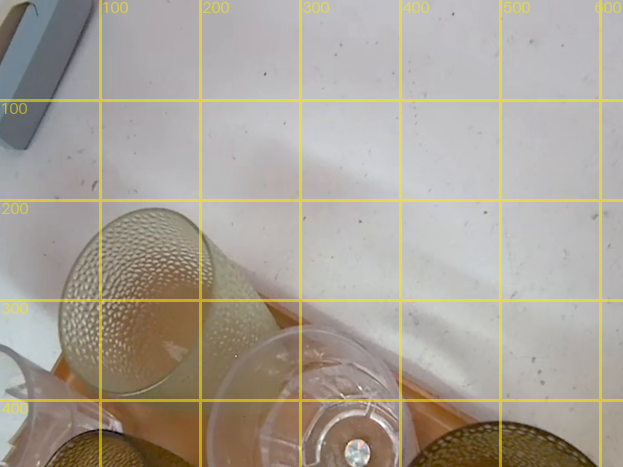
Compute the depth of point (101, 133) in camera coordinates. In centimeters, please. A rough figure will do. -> Approximately 46cm
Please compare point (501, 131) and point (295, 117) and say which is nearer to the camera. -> Point (501, 131)
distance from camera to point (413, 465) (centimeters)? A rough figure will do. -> Approximately 20cm
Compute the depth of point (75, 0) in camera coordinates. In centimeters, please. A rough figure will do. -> Approximately 50cm
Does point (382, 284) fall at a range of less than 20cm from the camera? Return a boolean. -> False
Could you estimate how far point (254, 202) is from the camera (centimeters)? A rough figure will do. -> Approximately 39cm
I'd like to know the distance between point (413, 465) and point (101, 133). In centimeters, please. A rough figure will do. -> Approximately 36cm
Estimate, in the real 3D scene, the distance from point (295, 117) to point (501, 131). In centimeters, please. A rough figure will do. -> Approximately 13cm
